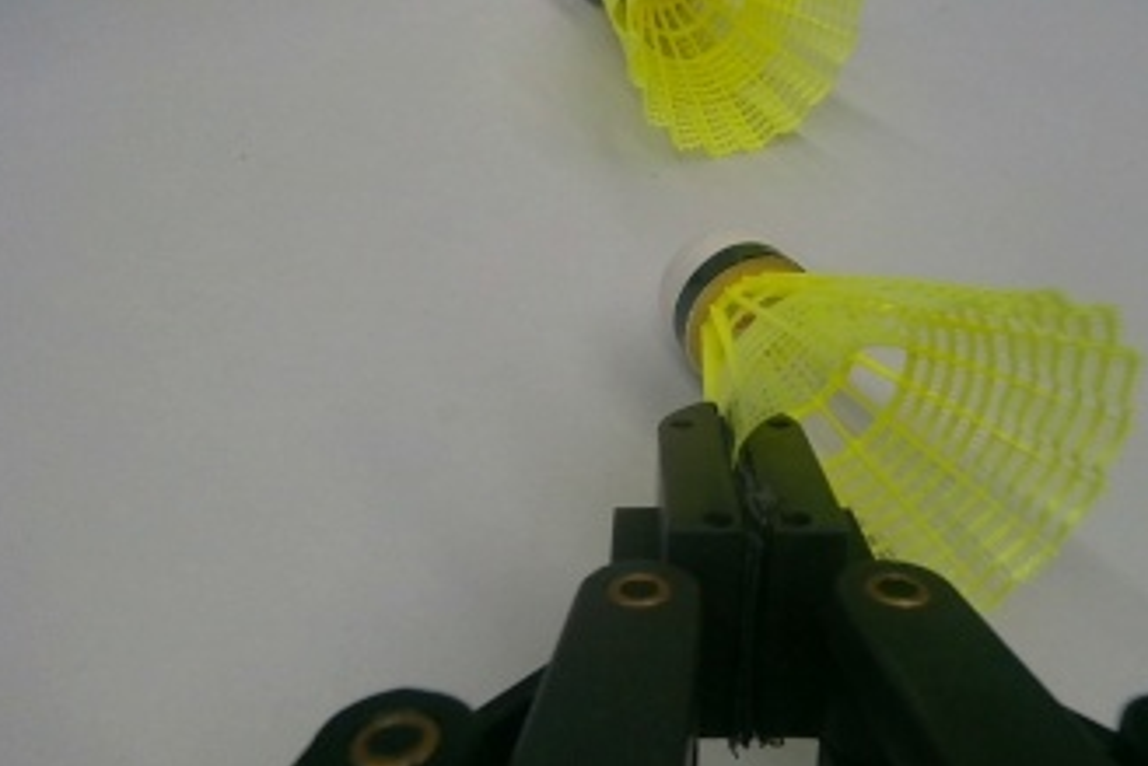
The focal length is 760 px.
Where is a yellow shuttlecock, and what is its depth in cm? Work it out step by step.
Position in the image: (736, 57)
Edges: (631, 76), (834, 76)
Size in pixels = 834 - 631 = 203 px
True size ≈ 5.5 cm
Depth = focal length · true size / size in pixels = 760 · 5.5 / 203 = 20.6 cm
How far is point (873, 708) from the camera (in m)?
0.06
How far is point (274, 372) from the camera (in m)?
0.15
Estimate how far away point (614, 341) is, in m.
0.16
